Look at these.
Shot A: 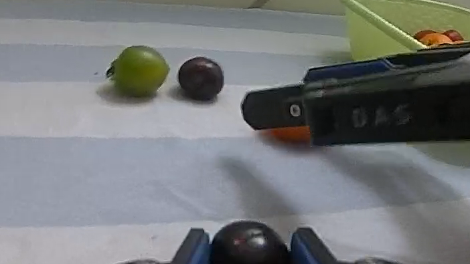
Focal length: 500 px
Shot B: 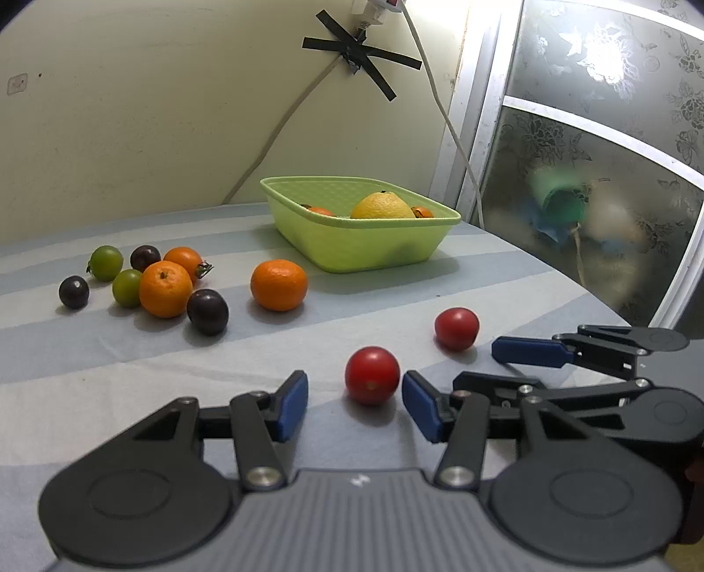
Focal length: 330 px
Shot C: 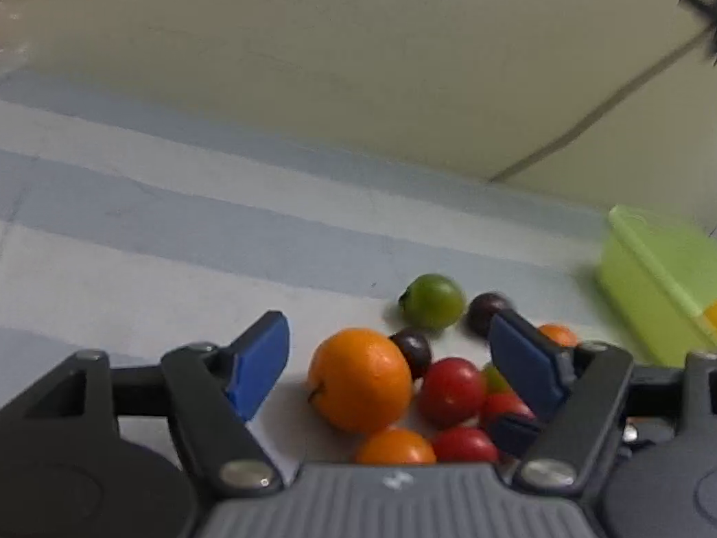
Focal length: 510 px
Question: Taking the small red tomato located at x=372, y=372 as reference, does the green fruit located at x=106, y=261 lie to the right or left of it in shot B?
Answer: left

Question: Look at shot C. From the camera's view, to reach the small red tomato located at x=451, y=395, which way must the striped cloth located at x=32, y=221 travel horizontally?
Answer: right

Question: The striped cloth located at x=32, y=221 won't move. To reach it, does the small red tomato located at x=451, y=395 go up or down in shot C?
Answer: up

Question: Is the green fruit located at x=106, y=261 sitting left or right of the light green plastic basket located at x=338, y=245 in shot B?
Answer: left

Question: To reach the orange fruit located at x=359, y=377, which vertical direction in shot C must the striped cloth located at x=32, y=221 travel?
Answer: down

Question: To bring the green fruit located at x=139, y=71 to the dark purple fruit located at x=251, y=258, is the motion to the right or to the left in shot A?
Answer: right

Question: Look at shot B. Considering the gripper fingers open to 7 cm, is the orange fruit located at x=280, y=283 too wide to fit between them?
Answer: no

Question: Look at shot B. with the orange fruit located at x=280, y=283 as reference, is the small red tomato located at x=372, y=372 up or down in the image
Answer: down

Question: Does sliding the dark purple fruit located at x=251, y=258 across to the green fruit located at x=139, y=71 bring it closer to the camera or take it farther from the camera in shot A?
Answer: farther

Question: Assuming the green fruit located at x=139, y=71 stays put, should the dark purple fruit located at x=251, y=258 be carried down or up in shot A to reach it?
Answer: up

